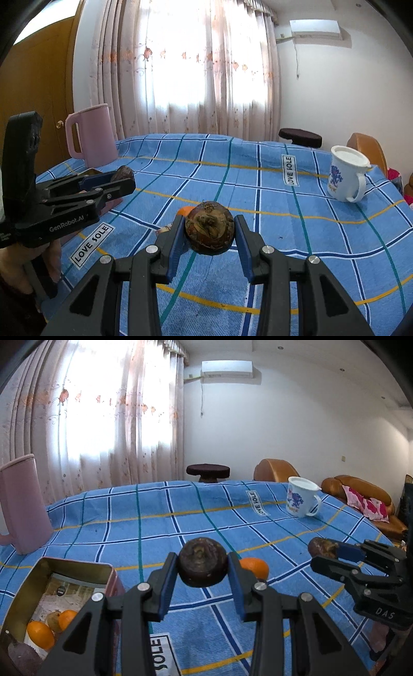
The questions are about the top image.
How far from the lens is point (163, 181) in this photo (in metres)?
0.35

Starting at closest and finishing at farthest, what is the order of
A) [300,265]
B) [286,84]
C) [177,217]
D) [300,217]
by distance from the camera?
1. [300,265]
2. [177,217]
3. [300,217]
4. [286,84]

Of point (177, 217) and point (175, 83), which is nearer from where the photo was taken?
point (177, 217)

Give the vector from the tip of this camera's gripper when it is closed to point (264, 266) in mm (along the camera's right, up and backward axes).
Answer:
(28, -9, 61)

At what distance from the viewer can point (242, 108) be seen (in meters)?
1.69

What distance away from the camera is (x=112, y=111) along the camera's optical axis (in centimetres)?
87.1

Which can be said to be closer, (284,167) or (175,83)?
(284,167)

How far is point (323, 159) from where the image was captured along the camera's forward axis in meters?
0.33

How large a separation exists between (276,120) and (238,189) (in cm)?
225.7

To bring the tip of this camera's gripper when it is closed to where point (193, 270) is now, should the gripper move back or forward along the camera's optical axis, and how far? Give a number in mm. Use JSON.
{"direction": "forward", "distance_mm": 30}

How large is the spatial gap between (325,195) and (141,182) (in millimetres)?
415

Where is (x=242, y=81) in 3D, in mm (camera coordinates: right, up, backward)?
(395, 1112, -1567)

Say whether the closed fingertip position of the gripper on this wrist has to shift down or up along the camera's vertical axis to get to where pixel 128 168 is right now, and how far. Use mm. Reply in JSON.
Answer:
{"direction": "up", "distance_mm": 48}

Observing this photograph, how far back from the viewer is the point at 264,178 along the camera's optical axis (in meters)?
0.34

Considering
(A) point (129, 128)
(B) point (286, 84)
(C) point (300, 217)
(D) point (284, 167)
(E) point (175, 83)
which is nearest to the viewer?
(C) point (300, 217)

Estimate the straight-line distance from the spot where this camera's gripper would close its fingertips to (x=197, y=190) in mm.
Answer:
184

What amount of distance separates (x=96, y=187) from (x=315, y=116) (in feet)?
8.33

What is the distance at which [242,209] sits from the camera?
25.4 centimetres

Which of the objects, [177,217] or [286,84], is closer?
[177,217]

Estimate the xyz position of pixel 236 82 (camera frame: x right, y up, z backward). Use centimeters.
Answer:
(30.6, 104.5, -149.9)

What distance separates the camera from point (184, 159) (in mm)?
443

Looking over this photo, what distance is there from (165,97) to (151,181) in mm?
1052

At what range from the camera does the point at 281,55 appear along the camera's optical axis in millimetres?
1747

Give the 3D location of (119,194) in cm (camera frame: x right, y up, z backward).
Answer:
(-9.2, -1.7, -14.5)

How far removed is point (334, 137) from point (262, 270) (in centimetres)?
247.1

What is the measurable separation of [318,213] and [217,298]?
8.60 inches

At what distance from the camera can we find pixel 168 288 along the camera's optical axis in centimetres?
13.6
